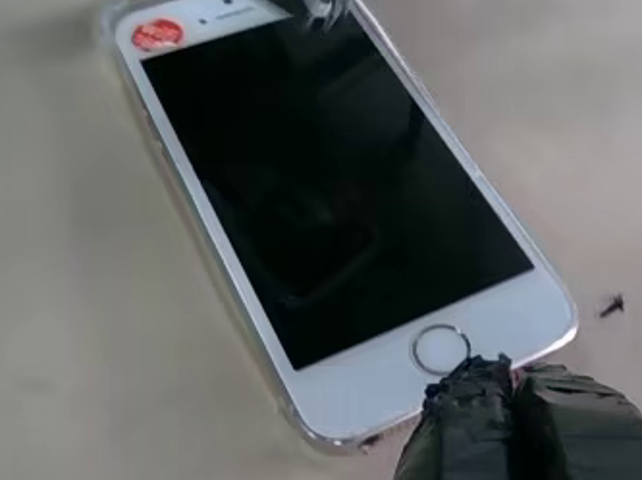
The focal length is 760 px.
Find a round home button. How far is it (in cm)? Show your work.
Pixel: (442, 347)
Edges: (419, 363), (460, 332)
Size in the image = √((460 − 419)² + (363 − 332)²) = 51 px
Physical size ≈ 1.0 cm
Depth = focal length × physical size ÷ size in the image = 760 × 1.0 ÷ 51 = 14.9 cm
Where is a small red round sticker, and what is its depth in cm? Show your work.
Pixel: (162, 33)
Edges: (131, 39), (183, 28)
Size in the image = √((183 − 131)² + (39 − 28)²) = 53 px
Physical size ≈ 1.2 cm
Depth = focal length × physical size ÷ size in the image = 760 × 1.2 ÷ 53 = 17.2 cm
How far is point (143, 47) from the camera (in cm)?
17.5
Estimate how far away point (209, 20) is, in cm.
18.1
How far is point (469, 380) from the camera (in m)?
0.090
